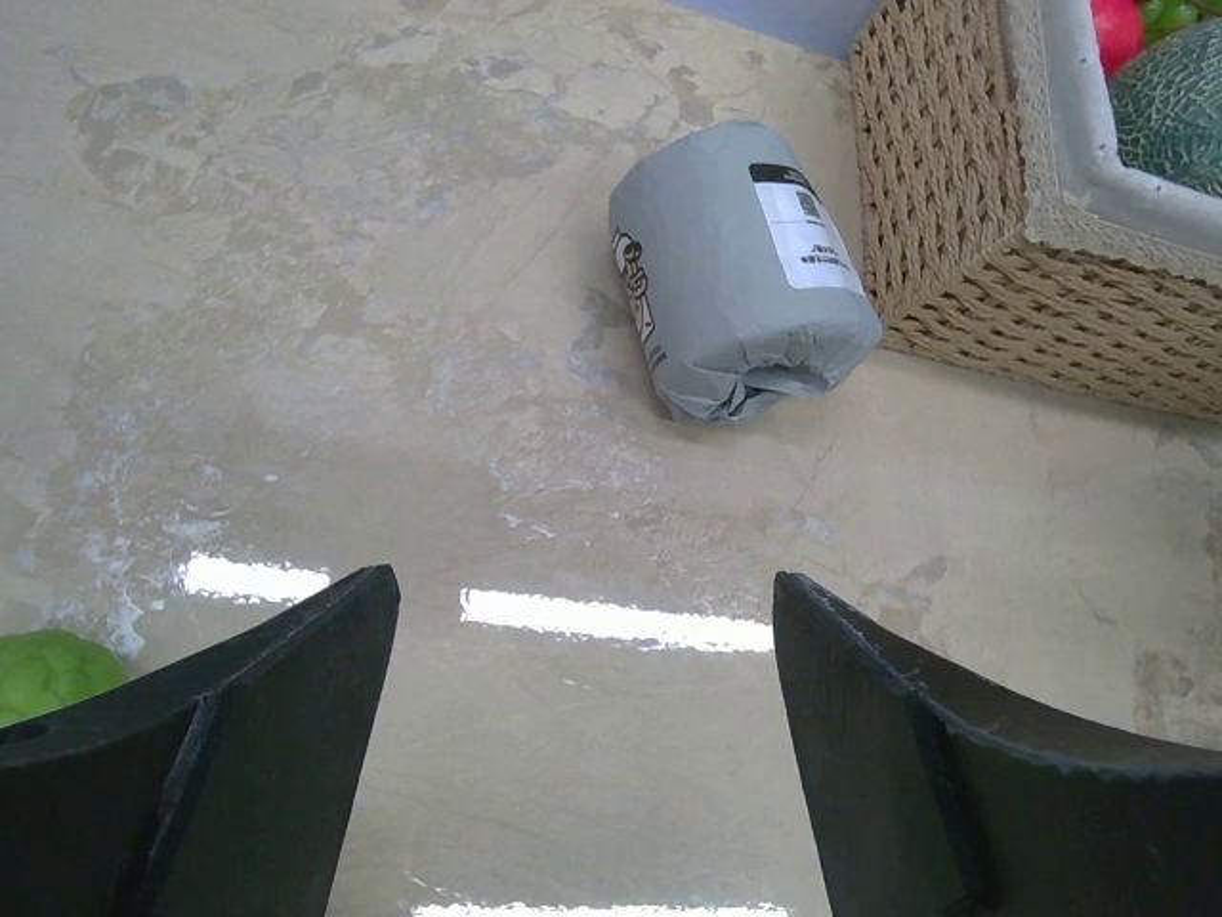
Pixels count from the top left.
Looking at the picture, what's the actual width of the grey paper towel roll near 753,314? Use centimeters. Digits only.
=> 10.7
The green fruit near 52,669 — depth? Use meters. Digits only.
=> 0.253
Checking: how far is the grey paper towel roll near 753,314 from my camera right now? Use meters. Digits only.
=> 0.335
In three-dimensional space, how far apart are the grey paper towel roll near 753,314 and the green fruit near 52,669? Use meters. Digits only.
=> 0.301
